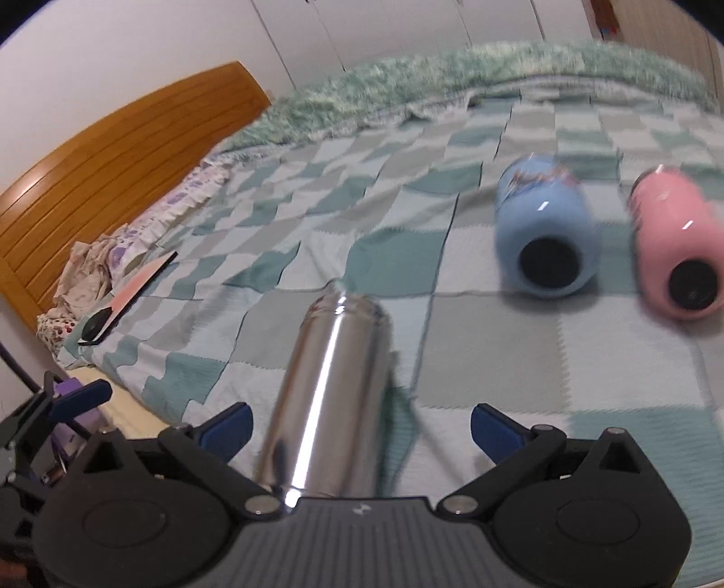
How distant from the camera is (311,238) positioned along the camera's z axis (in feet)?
1.340

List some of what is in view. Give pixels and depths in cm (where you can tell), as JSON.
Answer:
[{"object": "pink cup", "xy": [677, 249]}, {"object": "blue cup", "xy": [545, 231], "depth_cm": 19.1}, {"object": "pink-covered book", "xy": [131, 294], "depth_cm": 63.6}]

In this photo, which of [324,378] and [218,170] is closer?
[324,378]

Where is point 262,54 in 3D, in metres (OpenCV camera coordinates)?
(-0.707, -1.893, 1.691)

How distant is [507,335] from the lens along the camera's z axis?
0.727 ft

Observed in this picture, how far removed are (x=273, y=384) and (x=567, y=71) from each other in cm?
94.9

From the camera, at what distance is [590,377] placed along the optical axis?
6.79 inches

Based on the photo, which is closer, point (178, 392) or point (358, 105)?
point (178, 392)

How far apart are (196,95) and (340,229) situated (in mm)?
1677

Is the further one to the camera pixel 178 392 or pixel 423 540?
pixel 178 392

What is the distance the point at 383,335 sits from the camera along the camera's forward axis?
0.215 metres

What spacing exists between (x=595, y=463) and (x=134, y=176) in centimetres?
165.5

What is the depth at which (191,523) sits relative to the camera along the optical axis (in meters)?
0.047

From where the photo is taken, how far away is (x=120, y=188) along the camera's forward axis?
1070mm

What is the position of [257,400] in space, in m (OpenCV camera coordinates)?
(-0.085, 0.059, 0.256)

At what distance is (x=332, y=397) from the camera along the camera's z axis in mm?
177

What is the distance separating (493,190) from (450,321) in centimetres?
20.9

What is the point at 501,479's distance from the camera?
2.54 inches
